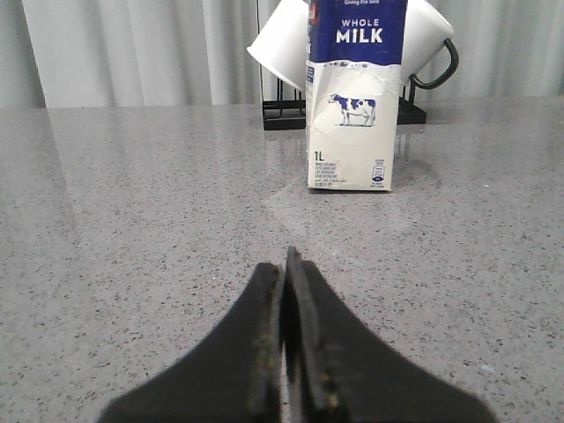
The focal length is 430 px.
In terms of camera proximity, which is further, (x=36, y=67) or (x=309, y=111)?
(x=36, y=67)

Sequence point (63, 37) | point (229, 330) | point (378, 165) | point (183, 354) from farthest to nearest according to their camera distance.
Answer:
point (63, 37) → point (378, 165) → point (183, 354) → point (229, 330)

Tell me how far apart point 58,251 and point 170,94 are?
51.0cm

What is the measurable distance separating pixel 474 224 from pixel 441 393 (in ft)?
0.949

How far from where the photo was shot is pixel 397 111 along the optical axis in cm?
35.0

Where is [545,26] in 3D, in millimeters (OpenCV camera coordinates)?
(441, -277, 731)

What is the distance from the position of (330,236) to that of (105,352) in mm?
165

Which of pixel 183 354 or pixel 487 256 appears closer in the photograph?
pixel 183 354

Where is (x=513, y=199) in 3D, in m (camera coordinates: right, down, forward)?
(0.192, 0.006, 0.363)

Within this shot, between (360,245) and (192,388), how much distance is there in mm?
250

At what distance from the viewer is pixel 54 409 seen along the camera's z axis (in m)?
0.187

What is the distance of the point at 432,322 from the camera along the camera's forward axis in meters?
0.228

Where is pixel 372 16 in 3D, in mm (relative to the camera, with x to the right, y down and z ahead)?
(67, -132, 326)

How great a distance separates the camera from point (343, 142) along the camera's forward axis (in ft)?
1.191

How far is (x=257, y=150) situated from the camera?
1.682 ft

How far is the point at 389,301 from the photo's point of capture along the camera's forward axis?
24.5cm

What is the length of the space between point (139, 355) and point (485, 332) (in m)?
0.173

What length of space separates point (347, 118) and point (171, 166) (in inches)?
8.27

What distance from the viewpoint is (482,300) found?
0.243 metres

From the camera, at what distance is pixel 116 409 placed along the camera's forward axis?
57mm

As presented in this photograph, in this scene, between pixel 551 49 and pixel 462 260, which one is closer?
pixel 462 260

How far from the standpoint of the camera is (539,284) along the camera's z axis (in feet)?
0.838

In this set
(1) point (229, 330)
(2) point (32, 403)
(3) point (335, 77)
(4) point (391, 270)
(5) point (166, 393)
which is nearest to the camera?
(5) point (166, 393)
